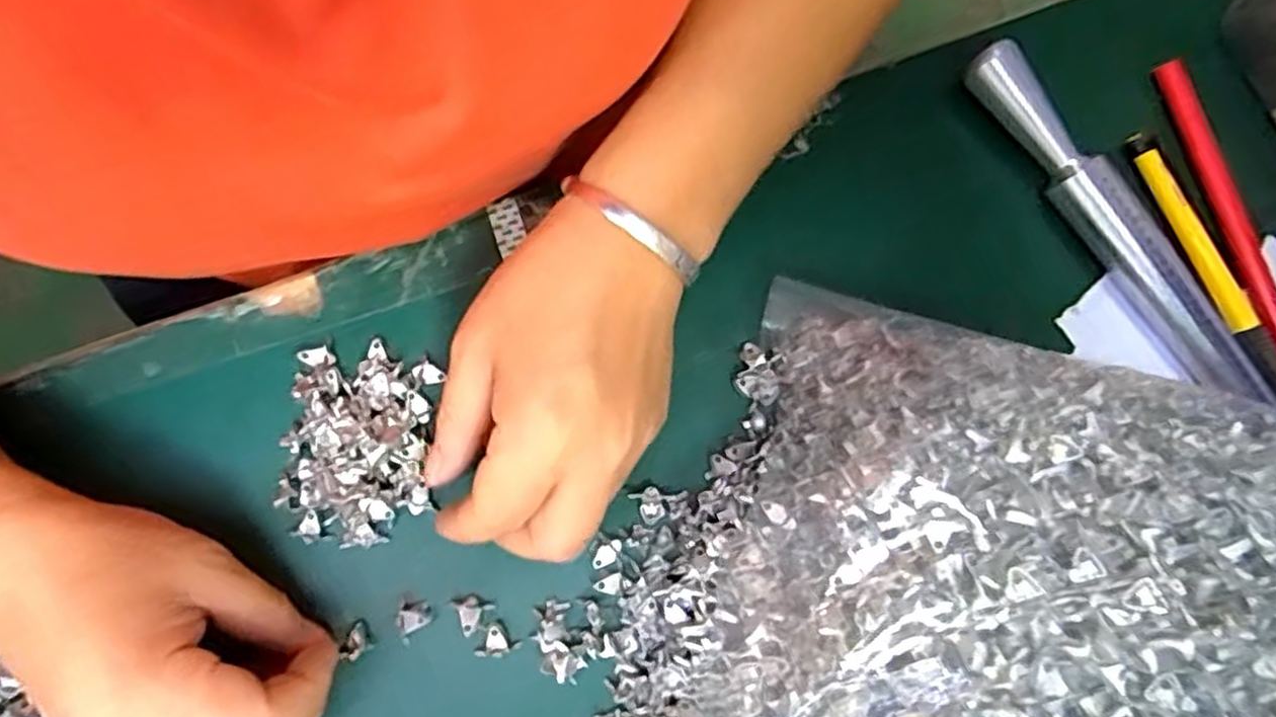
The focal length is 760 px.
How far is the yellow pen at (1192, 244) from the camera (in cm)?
31.2
